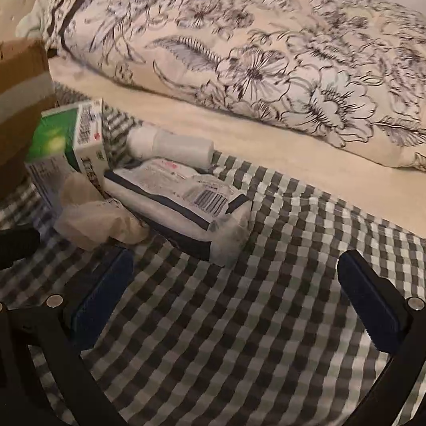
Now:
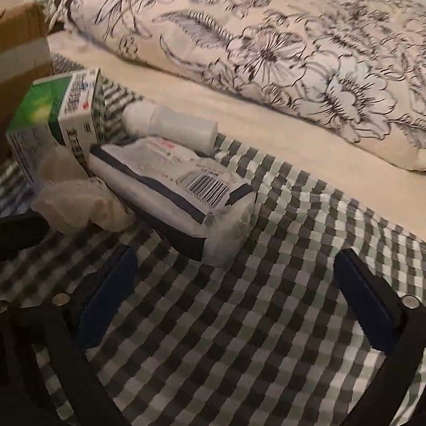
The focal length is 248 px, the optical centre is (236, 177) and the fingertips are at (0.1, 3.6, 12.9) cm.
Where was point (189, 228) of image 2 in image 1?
[196, 234]
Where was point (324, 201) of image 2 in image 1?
[312, 203]
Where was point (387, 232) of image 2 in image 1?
[374, 226]
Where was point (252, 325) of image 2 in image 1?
[256, 314]
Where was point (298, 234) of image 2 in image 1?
[291, 234]
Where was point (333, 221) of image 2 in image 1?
[322, 220]
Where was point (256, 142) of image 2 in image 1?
[249, 155]
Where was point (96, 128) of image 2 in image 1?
[106, 154]
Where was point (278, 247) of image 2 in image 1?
[274, 247]
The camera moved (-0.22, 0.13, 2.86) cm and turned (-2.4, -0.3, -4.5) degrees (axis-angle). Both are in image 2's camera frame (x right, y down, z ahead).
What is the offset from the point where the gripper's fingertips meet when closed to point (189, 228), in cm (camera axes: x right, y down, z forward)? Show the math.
Same point in image 1: (196, 234)
Lens distortion: small
With the camera's turn undone = (196, 234) rotated by (2.4, 0.3, 4.5) degrees = (194, 220)
Shift in y = 220 − 228 = -8 px, too small to triangulate
Depth by eye ≈ 12.8 cm
Right of the camera = (x − centre x) × depth / focal length = (189 − 236) × 12.8 / 248 = -2.4 cm
Down from the camera = (y − centre y) × depth / focal length = (228 − 177) × 12.8 / 248 = 2.6 cm
From the fingertips = (right, down, depth) − fingertips = (-2.4, 2.6, 12.8) − (0.1, 3.6, 12.9) = (-2.5, -1.0, -0.1) cm
Between the fingers? maybe
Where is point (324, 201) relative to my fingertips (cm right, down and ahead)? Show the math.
Same point in image 1: (312, 203)
Lens distortion: small
With the camera's turn undone = (312, 203) rotated by (2.4, 0.3, 4.5) degrees = (311, 198)
Shift in x = 311 − 324 = -13 px
Pixels from centre = 311 − 236 = 75 px
Depth = (focal length × move right − pixels from centre × move ahead) / shift = (248 × (-0.22) − 75 × 2.86) / (-13) = (-54.56 − 214.5) / (-13) = -269.06 / (-13) = 20.7 cm
Right of the camera ≈ 7.7 cm
Down from the camera ≈ 2.0 cm
From the fingertips = (right, down, depth) − fingertips = (7.7, 2.0, 20.7) − (0.1, 3.6, 12.9) = (7.6, -1.6, 7.8) cm
Between the fingers? no
